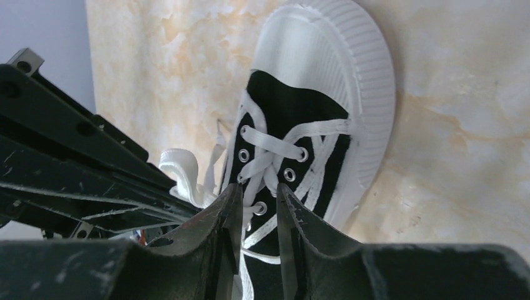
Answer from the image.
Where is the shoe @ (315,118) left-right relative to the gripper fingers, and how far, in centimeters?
right: 3.1 cm

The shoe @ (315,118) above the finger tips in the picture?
yes

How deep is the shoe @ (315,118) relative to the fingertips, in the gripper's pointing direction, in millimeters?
29 mm

